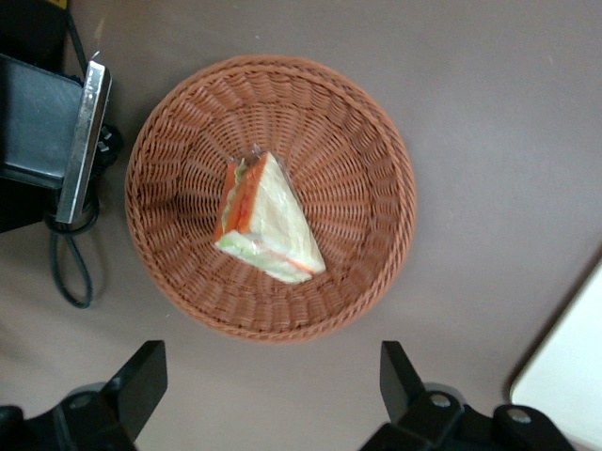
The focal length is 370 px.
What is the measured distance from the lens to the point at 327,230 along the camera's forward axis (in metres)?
0.405

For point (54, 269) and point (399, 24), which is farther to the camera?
point (54, 269)

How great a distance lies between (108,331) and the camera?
46.9 centimetres

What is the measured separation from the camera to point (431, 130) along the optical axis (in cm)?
39.1

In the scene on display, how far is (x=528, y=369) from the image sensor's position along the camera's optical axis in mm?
449

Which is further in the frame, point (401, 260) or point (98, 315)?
point (98, 315)

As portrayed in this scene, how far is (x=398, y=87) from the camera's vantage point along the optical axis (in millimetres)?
382

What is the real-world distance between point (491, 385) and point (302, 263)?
31.0 centimetres

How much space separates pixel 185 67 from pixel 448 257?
36.2cm

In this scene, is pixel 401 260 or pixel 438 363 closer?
pixel 401 260

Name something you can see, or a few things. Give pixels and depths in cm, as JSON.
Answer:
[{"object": "tray", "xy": [568, 371], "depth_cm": 45.1}, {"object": "basket", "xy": [362, 169], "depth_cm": 39.2}, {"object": "sandwich", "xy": [267, 222], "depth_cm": 30.8}]

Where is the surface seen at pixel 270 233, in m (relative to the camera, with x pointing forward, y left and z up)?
(0.307, 0.028, -0.002)

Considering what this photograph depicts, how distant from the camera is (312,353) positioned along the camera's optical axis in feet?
1.526

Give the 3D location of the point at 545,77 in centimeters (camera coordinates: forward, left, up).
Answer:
(37.4, -24.9, 15.8)

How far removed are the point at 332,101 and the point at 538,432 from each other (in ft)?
1.029

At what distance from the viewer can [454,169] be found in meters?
0.400

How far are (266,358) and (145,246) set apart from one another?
209 millimetres

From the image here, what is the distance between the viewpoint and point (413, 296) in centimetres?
44.0
